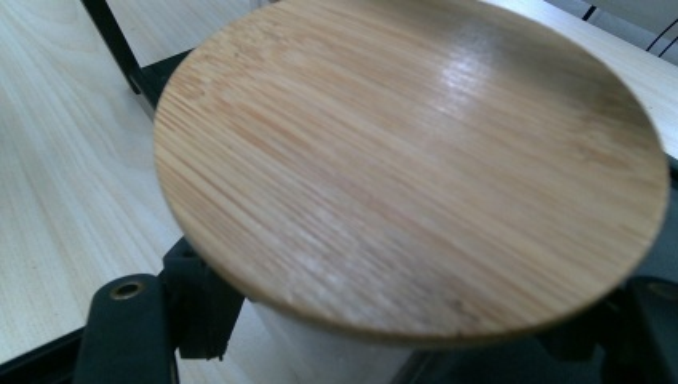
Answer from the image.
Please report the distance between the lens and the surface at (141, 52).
around 23.9 cm
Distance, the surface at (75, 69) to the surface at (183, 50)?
around 6.8 cm
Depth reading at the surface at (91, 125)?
around 20.0 cm
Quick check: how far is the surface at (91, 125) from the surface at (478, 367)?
around 23.2 cm
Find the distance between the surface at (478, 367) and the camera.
around 12.7 cm
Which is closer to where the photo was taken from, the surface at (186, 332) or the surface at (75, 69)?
the surface at (186, 332)
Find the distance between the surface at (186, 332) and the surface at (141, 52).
around 23.5 cm
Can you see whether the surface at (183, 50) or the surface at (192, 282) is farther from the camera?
the surface at (183, 50)
